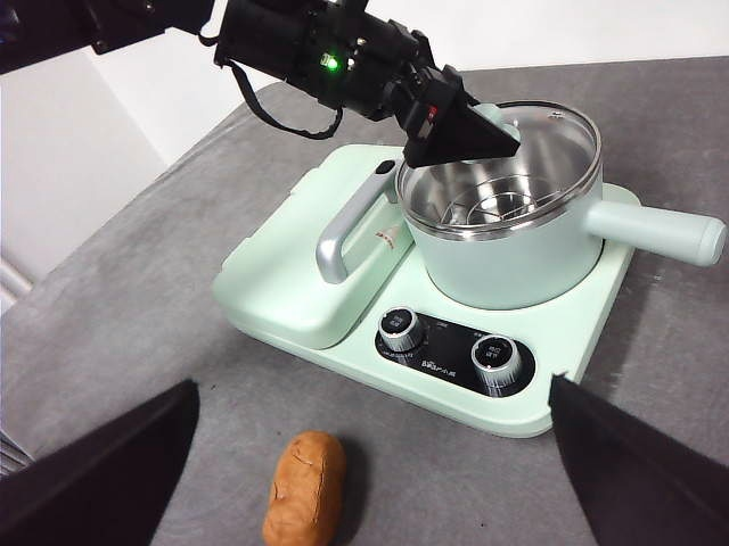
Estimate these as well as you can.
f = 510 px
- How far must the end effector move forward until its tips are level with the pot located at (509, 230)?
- around 233 millimeters
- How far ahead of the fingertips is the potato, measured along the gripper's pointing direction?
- around 183 millimeters
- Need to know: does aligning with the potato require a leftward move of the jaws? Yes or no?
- yes
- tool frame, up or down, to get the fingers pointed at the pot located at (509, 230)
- down
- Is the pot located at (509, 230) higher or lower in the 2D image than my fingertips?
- higher
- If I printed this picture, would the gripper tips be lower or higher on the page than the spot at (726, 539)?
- higher
